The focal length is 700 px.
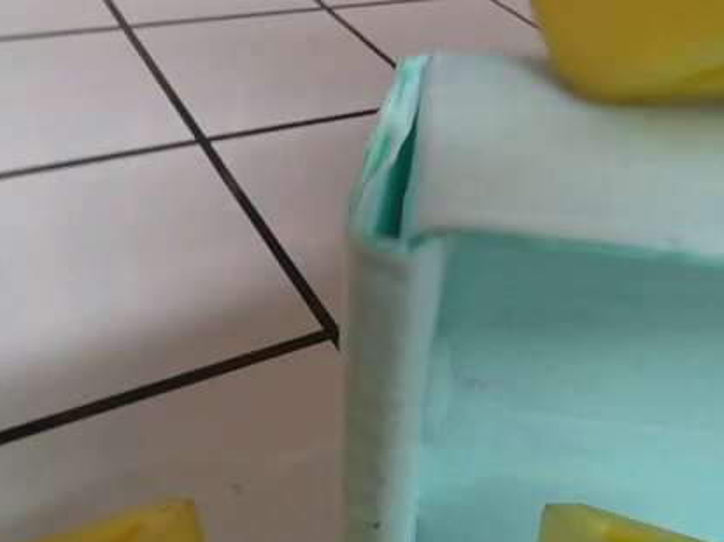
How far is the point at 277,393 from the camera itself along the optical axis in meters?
0.165

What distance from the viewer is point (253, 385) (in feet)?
0.543

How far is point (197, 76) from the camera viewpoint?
0.917 feet

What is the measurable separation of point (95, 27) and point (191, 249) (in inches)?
6.25

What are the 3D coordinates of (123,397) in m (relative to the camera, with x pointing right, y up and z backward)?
(-0.055, -0.029, -0.159)

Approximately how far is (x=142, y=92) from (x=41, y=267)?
0.102 metres

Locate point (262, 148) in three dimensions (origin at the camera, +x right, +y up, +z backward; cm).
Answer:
(-3.5, 4.3, -24.5)

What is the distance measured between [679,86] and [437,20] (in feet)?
1.028

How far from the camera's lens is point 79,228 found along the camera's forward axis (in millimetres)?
201

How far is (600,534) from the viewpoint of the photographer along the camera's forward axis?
0.080m

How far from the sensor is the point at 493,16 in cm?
36.9

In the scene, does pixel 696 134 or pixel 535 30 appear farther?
pixel 535 30

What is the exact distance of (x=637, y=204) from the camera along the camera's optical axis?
0.056 meters

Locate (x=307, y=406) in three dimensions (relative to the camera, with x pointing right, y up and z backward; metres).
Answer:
(-0.013, -0.032, -0.163)

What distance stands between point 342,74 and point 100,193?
0.124 meters

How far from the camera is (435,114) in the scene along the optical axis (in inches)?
2.56

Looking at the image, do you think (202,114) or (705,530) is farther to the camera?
(202,114)

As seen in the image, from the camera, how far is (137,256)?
0.640 ft

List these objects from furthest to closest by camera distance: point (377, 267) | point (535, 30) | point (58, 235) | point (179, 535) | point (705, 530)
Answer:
1. point (535, 30)
2. point (58, 235)
3. point (705, 530)
4. point (179, 535)
5. point (377, 267)

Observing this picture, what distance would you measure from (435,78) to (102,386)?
12.2 centimetres

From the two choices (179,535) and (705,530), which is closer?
(179,535)

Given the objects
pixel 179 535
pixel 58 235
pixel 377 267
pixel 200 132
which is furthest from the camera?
pixel 200 132

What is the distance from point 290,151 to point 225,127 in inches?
1.08
